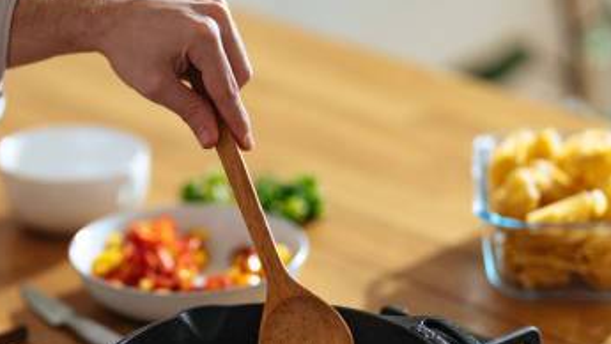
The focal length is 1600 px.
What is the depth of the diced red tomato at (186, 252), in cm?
171.7
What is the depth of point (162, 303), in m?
1.758
